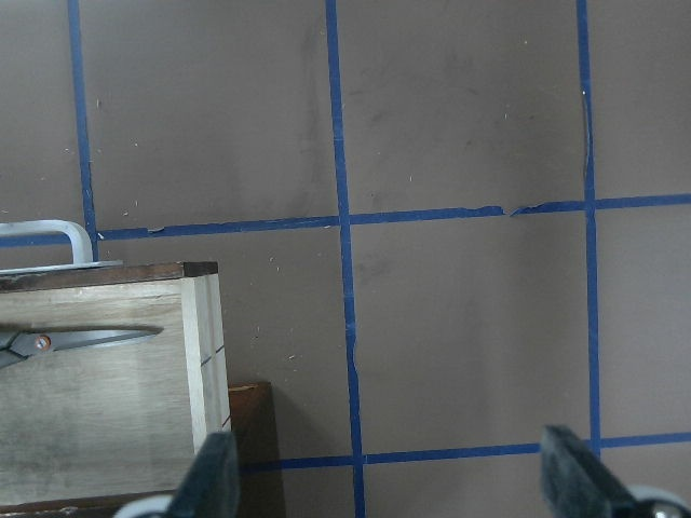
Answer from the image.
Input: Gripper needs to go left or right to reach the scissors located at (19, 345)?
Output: left
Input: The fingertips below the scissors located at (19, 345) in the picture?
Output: yes
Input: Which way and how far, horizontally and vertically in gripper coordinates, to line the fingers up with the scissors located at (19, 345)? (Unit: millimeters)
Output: 244 left, 22 down
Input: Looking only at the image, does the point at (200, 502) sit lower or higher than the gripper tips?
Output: lower
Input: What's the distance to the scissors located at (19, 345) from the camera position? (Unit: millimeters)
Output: 351
